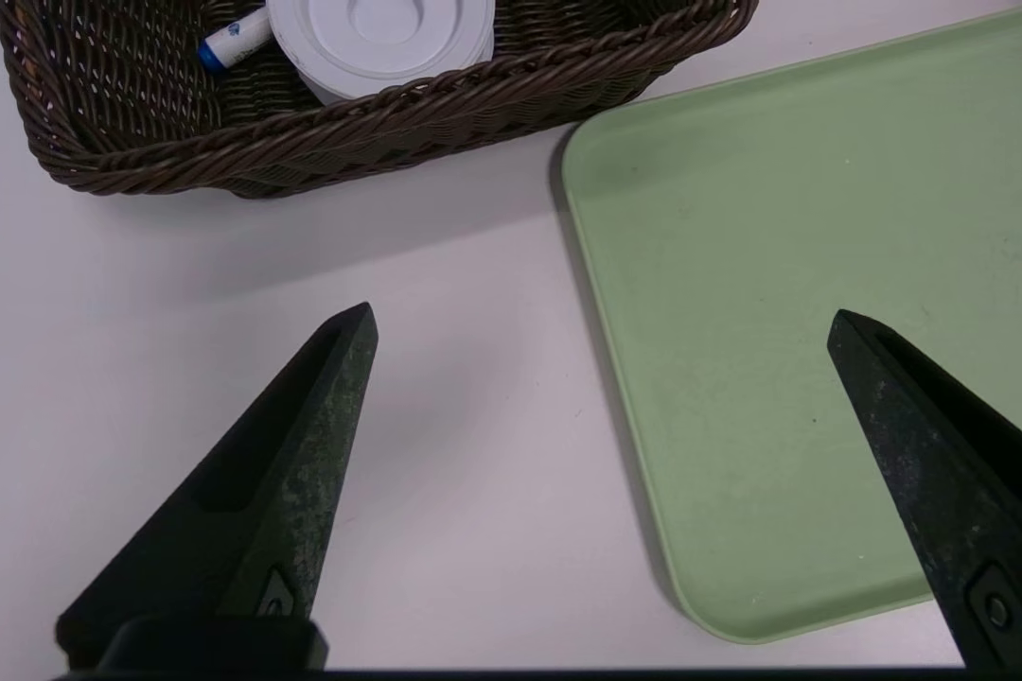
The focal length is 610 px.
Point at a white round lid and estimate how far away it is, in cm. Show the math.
Location: (362, 45)
Endpoints: (283, 49), (484, 49)
Size in pixels = 484 - 283 = 201 px
Physical size: about 9.4 cm
Distance from the camera = focal length * physical size / size in pixels = 610 * 9.4 / 201 = 28.5 cm
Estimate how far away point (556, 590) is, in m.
0.29
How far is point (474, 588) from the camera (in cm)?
28.9
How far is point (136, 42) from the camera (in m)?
0.29
